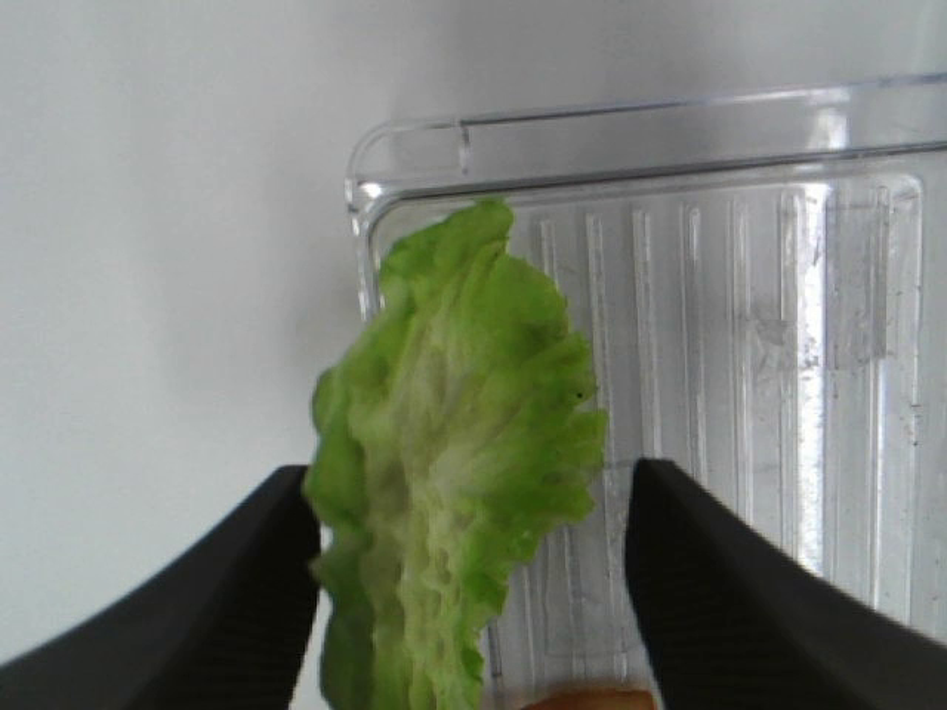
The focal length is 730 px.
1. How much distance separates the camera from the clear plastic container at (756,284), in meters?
0.177m
